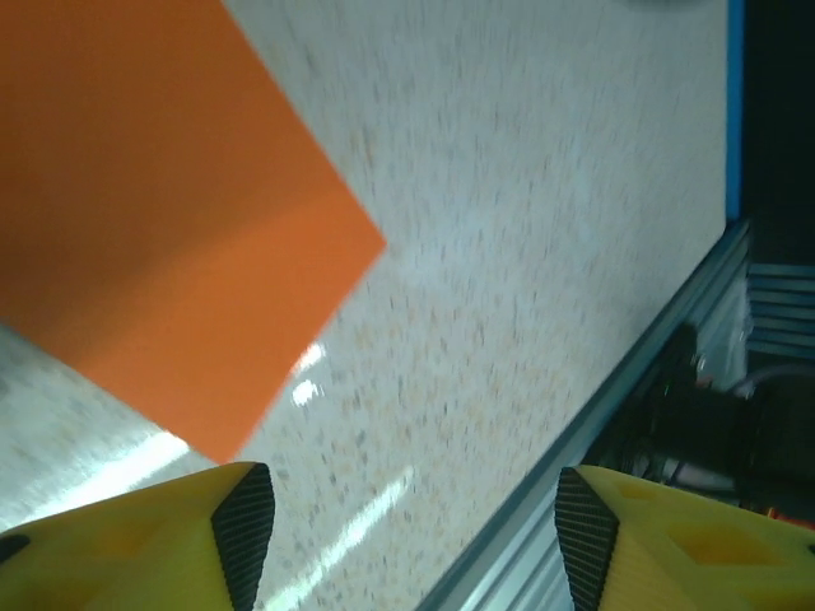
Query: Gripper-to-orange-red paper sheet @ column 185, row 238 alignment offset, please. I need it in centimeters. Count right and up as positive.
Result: -6.3, 2.7
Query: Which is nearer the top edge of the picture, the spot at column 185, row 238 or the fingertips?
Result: the spot at column 185, row 238
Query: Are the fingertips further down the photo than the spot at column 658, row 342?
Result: yes
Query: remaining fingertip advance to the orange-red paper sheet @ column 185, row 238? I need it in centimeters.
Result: 6.0
